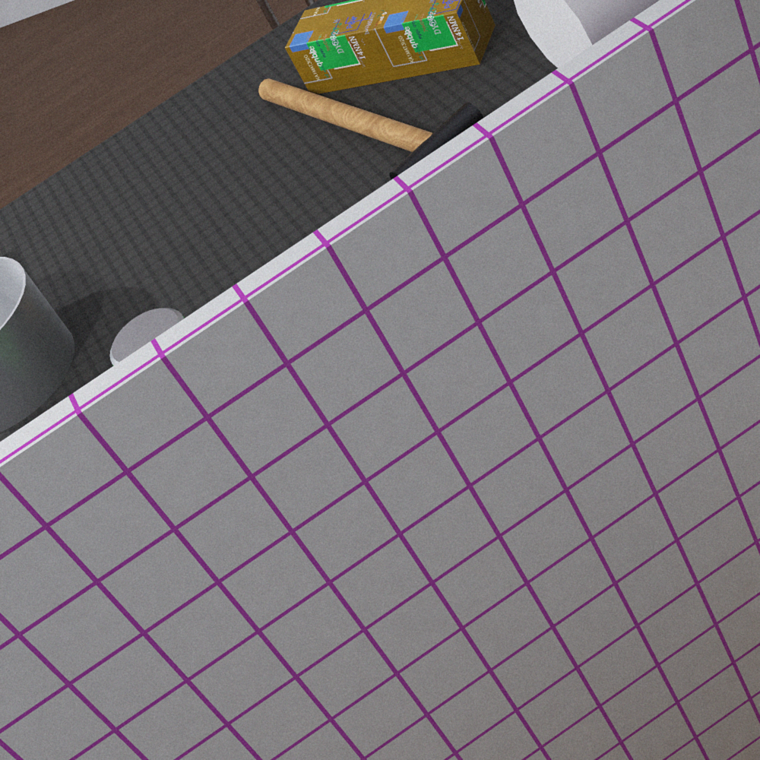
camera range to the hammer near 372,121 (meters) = 1.52
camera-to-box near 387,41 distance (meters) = 1.57
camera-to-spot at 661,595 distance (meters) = 1.06
